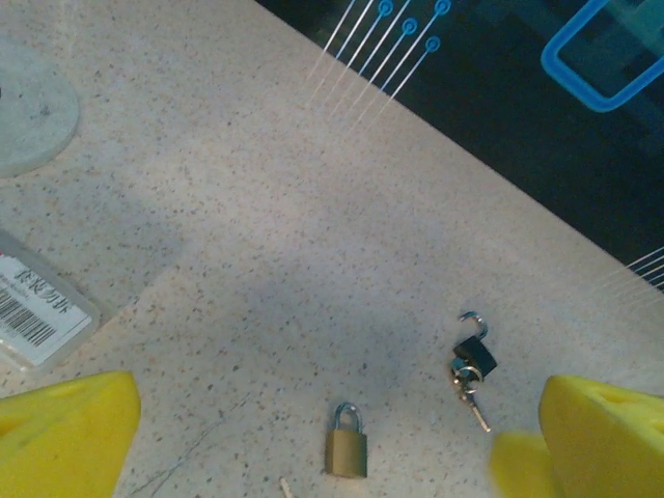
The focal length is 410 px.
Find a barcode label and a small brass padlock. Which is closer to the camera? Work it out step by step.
Barcode label: at (17, 316), depth ≈ 18.1 cm
Small brass padlock: at (344, 443), depth ≈ 23.8 cm
Depths: 18.1 < 23.8
Answer: barcode label
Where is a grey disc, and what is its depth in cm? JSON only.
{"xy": [37, 98], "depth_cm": 25.8}
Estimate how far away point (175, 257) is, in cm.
25.8
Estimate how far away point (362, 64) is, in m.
0.540
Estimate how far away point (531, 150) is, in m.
0.579
